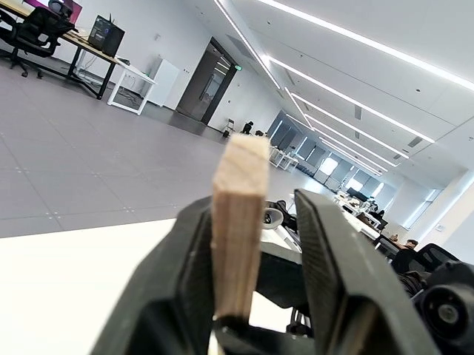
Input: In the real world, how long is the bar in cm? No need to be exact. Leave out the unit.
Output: 7
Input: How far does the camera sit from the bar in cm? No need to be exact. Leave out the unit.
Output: 7
